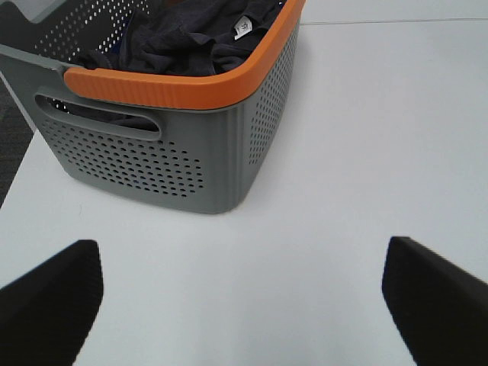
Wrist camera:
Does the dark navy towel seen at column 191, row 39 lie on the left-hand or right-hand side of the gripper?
left
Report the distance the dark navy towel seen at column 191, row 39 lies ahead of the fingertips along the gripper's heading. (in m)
0.410
